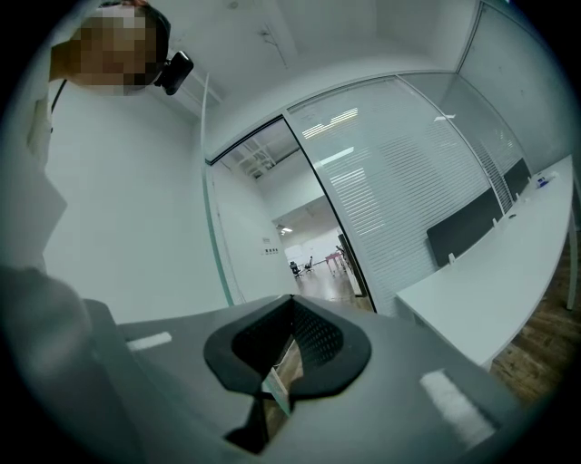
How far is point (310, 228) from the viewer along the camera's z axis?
350.2cm

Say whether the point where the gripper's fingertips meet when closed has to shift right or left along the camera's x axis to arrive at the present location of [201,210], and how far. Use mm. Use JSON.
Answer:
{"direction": "left", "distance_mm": 818}

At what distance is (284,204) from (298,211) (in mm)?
321

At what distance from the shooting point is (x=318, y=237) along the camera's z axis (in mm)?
3432

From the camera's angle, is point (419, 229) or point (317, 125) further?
point (317, 125)

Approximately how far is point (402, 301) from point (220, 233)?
1349 mm

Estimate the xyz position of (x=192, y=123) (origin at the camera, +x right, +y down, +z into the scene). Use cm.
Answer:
(-150.8, -155.6, 146.9)

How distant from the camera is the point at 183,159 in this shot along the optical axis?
121.7cm

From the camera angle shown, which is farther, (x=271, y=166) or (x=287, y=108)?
(x=271, y=166)

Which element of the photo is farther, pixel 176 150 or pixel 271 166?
pixel 271 166

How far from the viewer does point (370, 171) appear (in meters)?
0.742

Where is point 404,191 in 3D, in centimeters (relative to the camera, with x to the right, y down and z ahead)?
(66.0, -21.5, 67.1)

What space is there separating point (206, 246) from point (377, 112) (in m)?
1.719

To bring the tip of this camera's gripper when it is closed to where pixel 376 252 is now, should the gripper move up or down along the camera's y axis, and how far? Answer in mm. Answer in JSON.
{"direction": "down", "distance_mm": 85}

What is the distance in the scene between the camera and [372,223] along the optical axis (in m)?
0.716

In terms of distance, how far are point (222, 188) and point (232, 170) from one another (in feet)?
2.101

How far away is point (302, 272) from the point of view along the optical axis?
3454 mm

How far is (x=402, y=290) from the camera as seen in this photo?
24.20 inches

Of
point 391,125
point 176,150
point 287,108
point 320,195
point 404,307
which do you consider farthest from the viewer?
point 320,195

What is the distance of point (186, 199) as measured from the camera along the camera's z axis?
44.16 inches

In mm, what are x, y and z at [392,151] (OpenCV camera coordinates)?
(643, -493, 707)

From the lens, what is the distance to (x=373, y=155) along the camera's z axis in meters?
0.745

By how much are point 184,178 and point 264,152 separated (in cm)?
174.6

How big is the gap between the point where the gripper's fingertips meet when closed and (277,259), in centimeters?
228.3

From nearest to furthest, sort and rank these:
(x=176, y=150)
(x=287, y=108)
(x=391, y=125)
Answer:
(x=391, y=125)
(x=287, y=108)
(x=176, y=150)

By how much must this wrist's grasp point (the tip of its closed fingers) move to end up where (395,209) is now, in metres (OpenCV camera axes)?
(0.596, -0.157, 0.576)

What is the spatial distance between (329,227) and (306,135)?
270.3cm
